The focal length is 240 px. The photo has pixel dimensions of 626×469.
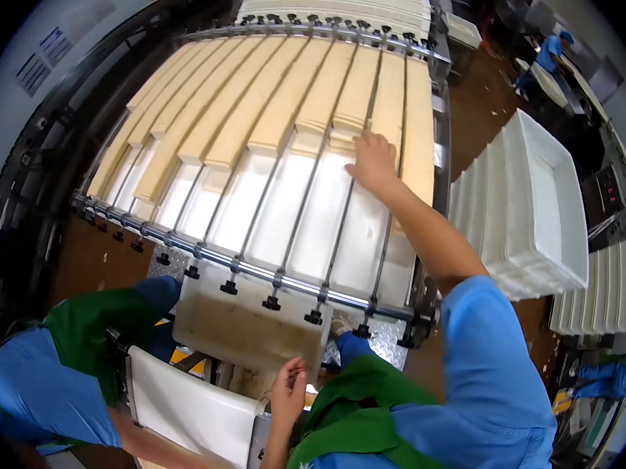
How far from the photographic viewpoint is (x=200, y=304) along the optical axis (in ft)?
3.308

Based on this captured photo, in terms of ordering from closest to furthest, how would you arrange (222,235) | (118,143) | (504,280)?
(222,235) < (118,143) < (504,280)

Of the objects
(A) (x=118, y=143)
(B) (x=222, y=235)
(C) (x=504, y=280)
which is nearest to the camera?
(B) (x=222, y=235)

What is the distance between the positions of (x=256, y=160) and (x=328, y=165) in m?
0.175

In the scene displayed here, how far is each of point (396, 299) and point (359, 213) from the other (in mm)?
202

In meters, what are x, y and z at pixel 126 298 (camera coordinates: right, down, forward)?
(-0.659, 0.216, 0.634)

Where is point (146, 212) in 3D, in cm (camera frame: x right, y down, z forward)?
(-45.3, -6.4, 53.9)

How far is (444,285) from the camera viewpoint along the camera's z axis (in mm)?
309

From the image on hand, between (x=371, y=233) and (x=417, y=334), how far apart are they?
0.236 m

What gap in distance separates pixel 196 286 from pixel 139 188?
0.651 meters

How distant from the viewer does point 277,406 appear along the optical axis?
334 millimetres

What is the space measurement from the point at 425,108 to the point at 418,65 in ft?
0.791

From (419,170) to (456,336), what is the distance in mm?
377

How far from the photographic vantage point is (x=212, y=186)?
0.557 meters

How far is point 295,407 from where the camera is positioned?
1.085 ft

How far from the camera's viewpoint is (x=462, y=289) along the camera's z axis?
25.5 centimetres

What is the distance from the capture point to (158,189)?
0.521 meters

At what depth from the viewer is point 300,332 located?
3.348 feet

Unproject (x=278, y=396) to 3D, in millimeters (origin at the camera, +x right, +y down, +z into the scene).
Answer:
(-60, 278, 343)

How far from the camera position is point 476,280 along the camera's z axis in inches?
10.10

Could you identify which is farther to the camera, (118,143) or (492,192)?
(492,192)
